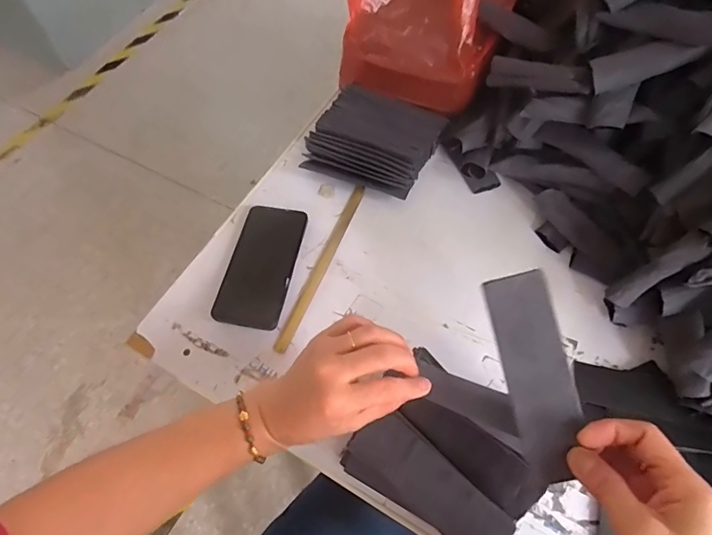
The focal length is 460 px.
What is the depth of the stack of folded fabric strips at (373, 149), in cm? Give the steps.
Opposite edges: (317, 120), (430, 157)
Real size ≈ 16.3 cm
Size in pixels = sqrt((430 - 317)^2 + (157 - 120)^2) = 119 px
Depth = focal length * real size / size in pixels = 460 * 16.3 / 119 = 63.0 cm
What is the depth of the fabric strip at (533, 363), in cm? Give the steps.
Opposite edges: (513, 275), (566, 481)
Real size ≈ 15.3 cm
Size in pixels = sqrt((566 - 513)^2 + (481 - 275)^2) = 213 px
Depth = focal length * real size / size in pixels = 460 * 15.3 / 213 = 33.0 cm
